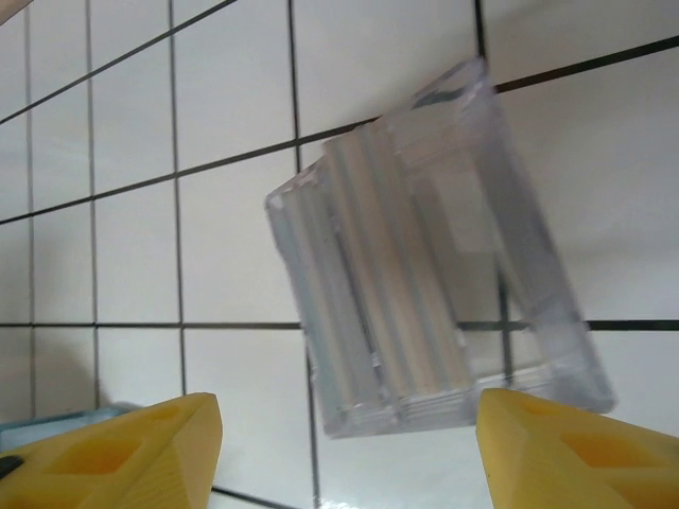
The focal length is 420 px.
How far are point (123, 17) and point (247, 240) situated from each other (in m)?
0.213

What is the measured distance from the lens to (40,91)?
1.226 feet

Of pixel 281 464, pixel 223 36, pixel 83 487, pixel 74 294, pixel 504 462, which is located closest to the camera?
pixel 83 487

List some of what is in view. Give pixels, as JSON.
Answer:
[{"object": "clear plastic box", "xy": [425, 287]}]

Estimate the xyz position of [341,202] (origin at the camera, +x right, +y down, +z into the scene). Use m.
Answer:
(0.001, -0.028, 0.208)

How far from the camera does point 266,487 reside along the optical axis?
23.5 centimetres

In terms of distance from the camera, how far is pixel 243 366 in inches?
9.67

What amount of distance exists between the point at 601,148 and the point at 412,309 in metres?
0.099

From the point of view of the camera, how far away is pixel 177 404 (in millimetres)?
83

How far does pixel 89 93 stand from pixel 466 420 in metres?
0.360

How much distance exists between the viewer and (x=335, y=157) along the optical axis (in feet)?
0.694

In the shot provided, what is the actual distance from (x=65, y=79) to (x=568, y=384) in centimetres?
42.4

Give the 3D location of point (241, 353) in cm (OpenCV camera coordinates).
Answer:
(-5.8, 5.6, 24.6)

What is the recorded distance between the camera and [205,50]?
0.876ft

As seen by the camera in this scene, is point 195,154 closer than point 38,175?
Yes

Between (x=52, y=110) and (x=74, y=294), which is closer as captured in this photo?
(x=74, y=294)

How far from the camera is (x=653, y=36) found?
0.150 meters

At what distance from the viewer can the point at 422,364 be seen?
0.191 m
